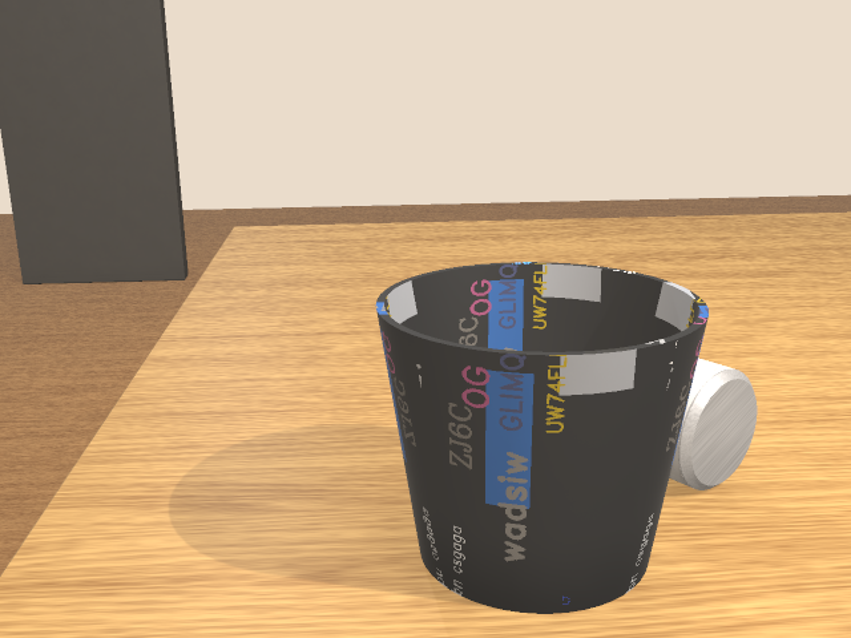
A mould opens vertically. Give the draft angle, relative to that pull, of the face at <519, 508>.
8°.

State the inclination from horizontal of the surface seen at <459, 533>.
82°.

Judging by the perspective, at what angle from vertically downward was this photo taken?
73°.

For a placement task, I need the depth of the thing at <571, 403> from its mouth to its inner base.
12 cm.

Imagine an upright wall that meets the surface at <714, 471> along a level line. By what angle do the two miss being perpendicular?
90°.

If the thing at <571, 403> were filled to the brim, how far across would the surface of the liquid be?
13 cm.

